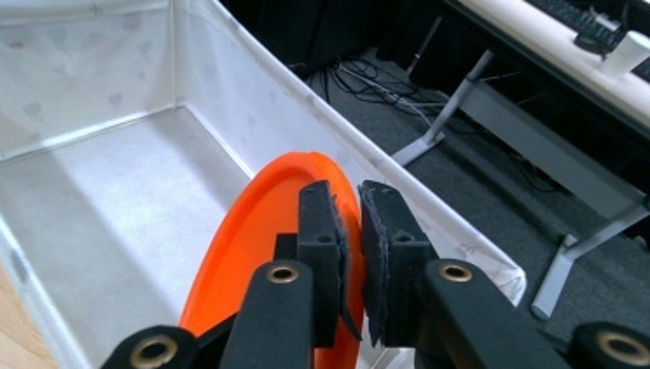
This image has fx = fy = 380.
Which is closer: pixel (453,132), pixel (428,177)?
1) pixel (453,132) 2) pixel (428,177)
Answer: 2)
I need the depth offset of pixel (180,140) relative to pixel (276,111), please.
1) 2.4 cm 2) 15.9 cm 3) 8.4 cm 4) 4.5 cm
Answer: 3)
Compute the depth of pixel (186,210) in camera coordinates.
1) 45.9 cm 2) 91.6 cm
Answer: 1)
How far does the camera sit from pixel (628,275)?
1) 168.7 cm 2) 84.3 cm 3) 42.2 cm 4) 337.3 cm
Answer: 1)
